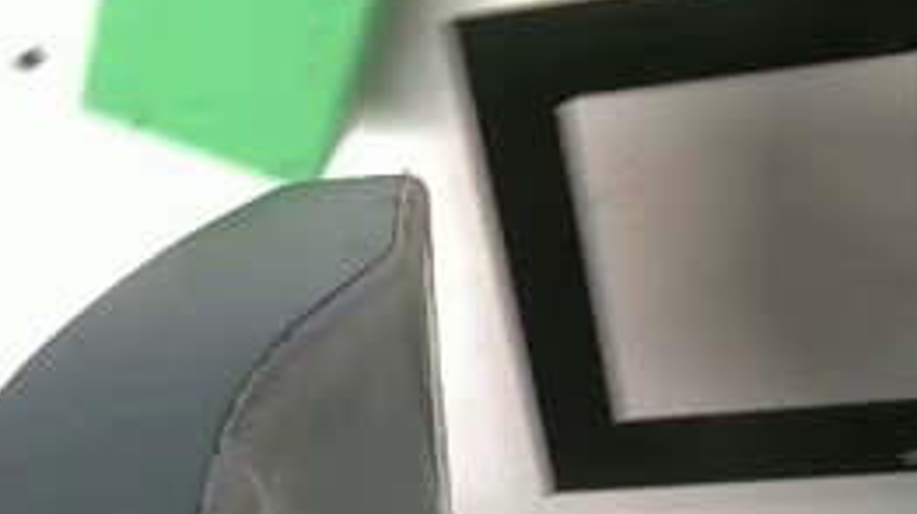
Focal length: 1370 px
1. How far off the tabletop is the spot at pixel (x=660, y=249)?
Its height is 0.000 metres.
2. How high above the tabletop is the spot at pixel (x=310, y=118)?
Its height is 0.040 metres.
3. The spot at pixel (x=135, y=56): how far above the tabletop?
It's 0.040 metres up.
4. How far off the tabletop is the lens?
The camera is at 0.224 metres.
